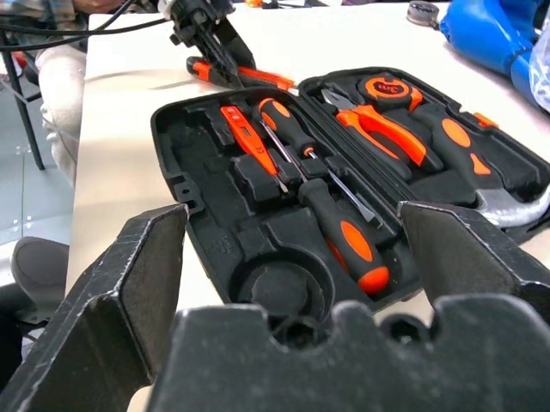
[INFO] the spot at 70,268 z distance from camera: 21.4 cm
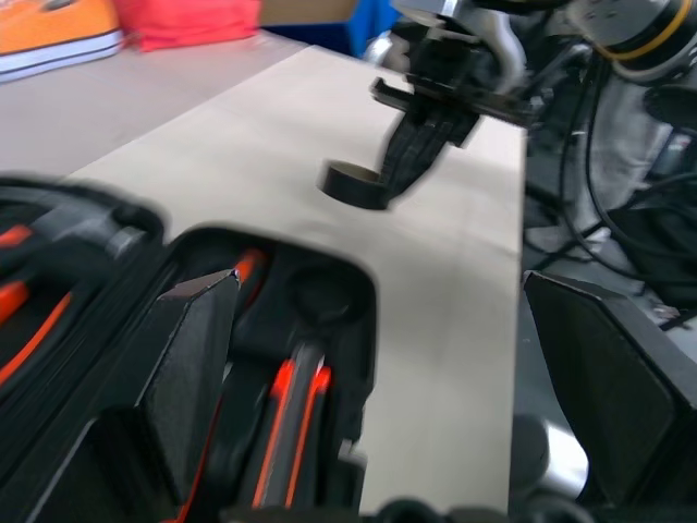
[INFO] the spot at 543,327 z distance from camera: 9.6 cm
